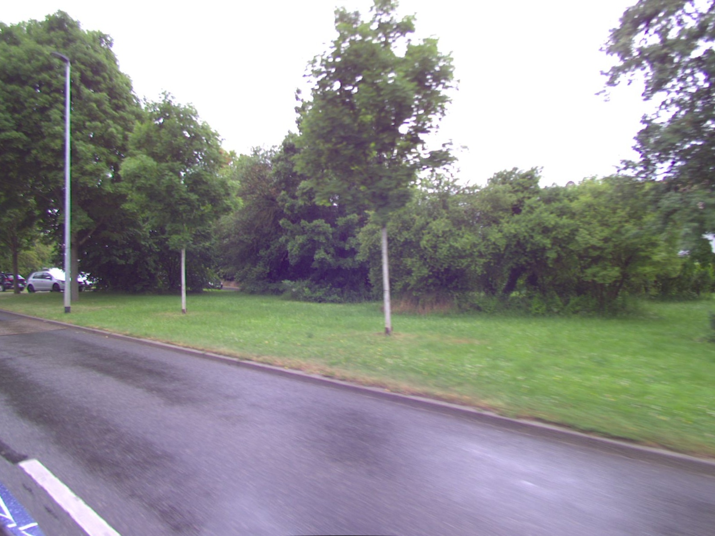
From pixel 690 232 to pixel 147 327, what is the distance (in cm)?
1268

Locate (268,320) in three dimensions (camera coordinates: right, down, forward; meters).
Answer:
(-2.71, 1.56, 13.55)

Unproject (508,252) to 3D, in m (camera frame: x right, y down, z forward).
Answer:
(5.27, -0.53, 15.75)

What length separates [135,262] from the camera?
81.8 ft

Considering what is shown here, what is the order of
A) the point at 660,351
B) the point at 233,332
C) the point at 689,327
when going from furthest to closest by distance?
1. the point at 689,327
2. the point at 233,332
3. the point at 660,351

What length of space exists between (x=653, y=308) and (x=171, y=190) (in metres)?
16.4

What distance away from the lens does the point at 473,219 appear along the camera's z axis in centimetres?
1645

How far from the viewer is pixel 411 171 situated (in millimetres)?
8762

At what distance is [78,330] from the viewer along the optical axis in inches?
446

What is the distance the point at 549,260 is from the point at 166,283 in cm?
2471

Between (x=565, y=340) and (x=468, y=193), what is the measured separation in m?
10.2

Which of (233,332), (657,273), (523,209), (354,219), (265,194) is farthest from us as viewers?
(265,194)

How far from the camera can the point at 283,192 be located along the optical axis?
2503 cm

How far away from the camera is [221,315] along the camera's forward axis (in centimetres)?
1527

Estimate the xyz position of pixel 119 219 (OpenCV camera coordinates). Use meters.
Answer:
(-11.80, -2.31, 21.72)

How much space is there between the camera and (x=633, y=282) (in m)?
16.3

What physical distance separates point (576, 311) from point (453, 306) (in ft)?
13.5

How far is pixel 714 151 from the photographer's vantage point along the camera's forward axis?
8658mm

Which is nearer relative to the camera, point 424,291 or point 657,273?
point 657,273

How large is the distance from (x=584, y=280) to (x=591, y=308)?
2648mm

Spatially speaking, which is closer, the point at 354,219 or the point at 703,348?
the point at 703,348

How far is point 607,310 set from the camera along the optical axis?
15691 mm

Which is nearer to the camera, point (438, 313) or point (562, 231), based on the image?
point (562, 231)
